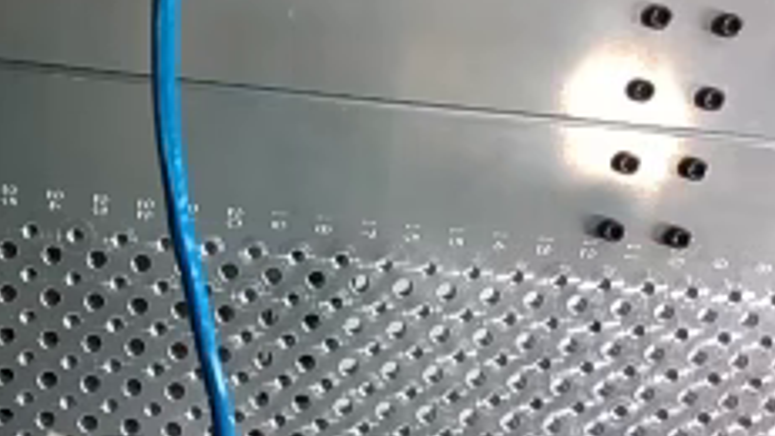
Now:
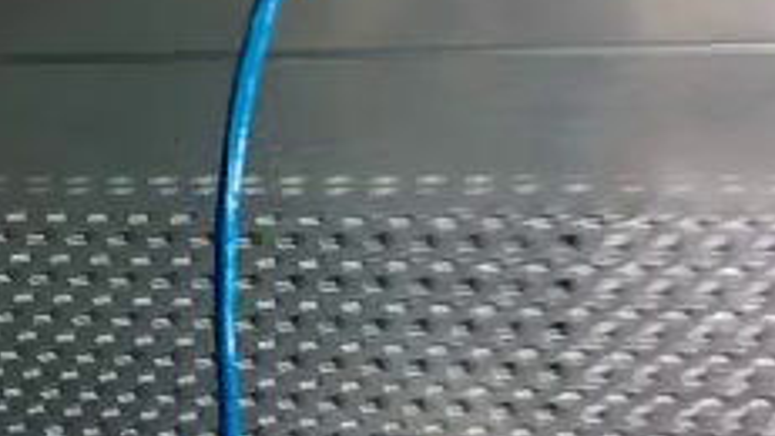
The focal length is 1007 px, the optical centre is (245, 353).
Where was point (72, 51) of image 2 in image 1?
out of view
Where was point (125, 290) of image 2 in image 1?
out of view
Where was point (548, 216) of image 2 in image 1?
[298, 253]
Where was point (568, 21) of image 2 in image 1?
[322, 71]
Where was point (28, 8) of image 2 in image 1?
out of view
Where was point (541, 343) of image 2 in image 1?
[287, 376]
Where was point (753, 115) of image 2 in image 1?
[479, 176]
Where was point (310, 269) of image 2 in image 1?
[66, 287]
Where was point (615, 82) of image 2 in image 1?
[362, 132]
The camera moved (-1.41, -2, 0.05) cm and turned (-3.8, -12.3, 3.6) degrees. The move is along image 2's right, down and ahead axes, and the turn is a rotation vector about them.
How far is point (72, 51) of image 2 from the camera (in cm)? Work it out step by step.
Same point in image 1: out of view, so can't triangulate
Depth: about 44.2 cm
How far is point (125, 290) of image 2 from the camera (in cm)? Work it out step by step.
Same point in image 1: out of view, so can't triangulate
Depth: about 47.9 cm
